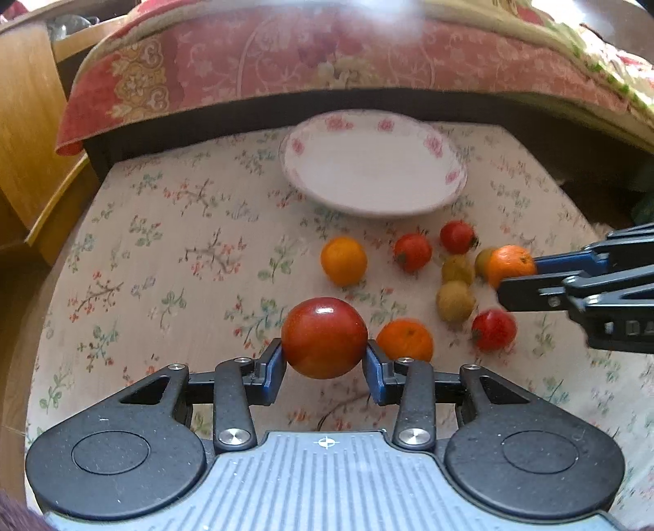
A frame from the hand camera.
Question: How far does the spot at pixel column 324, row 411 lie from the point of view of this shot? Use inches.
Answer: 6.6 in.

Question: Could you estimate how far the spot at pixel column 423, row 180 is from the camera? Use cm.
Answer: 28.4 cm.

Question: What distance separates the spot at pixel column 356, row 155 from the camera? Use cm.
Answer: 30.8 cm.

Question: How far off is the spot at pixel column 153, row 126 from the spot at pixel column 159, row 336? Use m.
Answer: 0.280 m.

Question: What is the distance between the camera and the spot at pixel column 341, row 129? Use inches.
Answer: 12.6 in.

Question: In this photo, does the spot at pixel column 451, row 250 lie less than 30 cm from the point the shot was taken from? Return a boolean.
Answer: True

